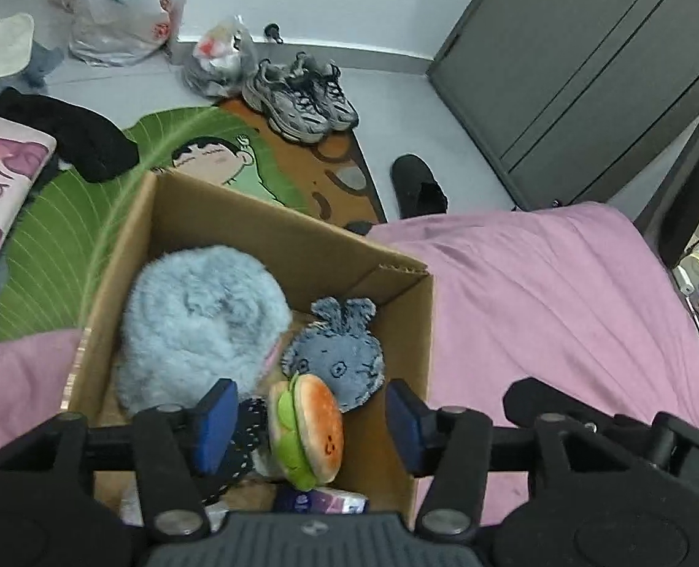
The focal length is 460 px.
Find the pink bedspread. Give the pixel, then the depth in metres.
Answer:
[563, 313], 0.411 metres

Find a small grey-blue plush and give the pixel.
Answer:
[339, 356]

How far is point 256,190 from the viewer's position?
0.920m

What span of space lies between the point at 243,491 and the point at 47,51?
3.859ft

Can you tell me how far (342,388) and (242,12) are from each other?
3.594 ft

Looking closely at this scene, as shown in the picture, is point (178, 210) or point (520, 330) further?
point (520, 330)

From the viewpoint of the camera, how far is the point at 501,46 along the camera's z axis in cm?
122.9

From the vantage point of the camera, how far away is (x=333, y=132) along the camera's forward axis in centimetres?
111.1

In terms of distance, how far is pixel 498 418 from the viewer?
0.328 metres

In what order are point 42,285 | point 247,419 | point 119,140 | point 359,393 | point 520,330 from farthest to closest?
point 119,140, point 42,285, point 520,330, point 359,393, point 247,419

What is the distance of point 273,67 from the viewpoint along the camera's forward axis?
0.990m

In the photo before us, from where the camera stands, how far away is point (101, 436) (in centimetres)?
8.3

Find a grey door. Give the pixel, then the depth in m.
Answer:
[594,43], 0.977 m

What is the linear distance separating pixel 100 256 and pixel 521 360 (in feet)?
2.205

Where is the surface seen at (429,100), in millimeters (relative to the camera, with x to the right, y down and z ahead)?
(272, -606, 1420)

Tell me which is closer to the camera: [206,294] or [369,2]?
[206,294]

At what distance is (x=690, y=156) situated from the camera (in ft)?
1.838

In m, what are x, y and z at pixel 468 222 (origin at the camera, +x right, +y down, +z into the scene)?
(0.131, -0.067, 0.487)

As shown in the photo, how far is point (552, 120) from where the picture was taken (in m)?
1.162

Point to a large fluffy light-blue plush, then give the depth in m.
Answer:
[201,325], 0.202 m

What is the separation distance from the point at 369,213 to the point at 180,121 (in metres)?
0.478

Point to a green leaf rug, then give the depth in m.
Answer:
(72,233), 0.692 m

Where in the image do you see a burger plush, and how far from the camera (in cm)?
(308, 433), 19.8 cm
